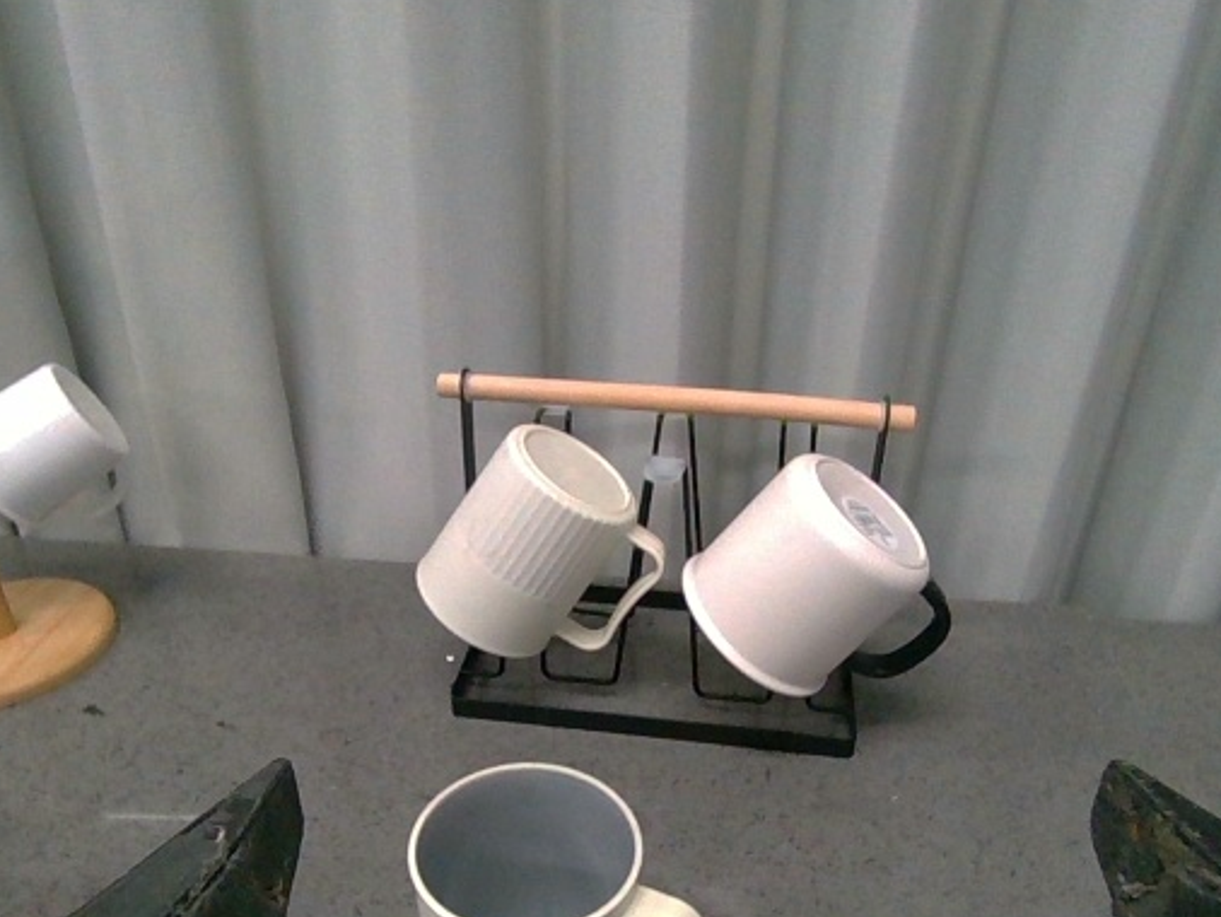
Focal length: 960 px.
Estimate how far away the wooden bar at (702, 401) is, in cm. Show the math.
Physical size ≈ 24.8 cm
Endpoints: (438, 382), (914, 417)
Size in the image = √((914 - 438)² + (417 - 382)²) = 477 px
Depth = focal length × physical size / size in the image = 960 × 24.8 / 477 = 49.9 cm
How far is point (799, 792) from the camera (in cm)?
50.2
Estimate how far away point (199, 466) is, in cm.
67.4
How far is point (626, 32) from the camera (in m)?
0.52
